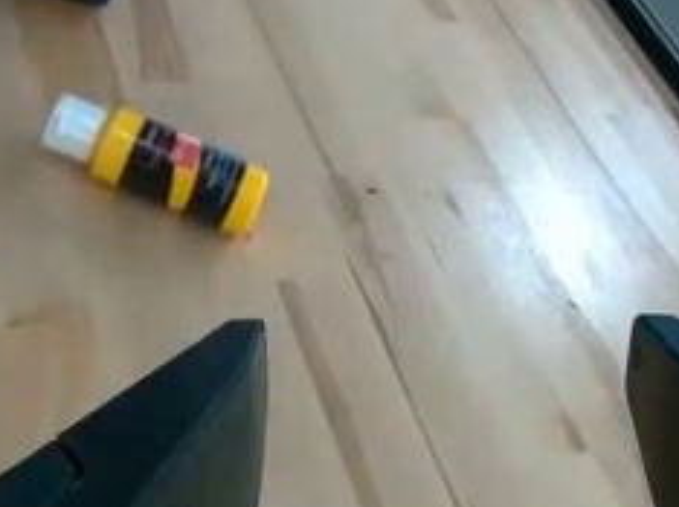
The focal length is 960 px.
In this image, the depth of the yellow bottle at column 143, row 157 is roughly 16 inches.
Taking its longest dimension, the yellow bottle at column 143, row 157 measures about 4 inches.
From where the picture was taken, the white cap at column 79, row 117 is about 16 inches away.
